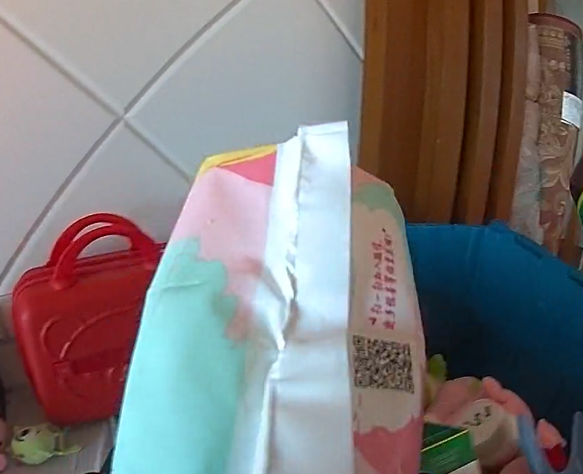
I'm trying to figure out how much farther back the spot at 526,189 is than the spot at 21,17. Any idea? -> 529 mm
How far off is the spot at 168,367 from whoever took this picture? -> 71 mm
Please report the distance between the lens and the spot at 18,288. -> 472 mm
Work out how far the spot at 21,17 is from the spot at 525,74. -> 1040 mm
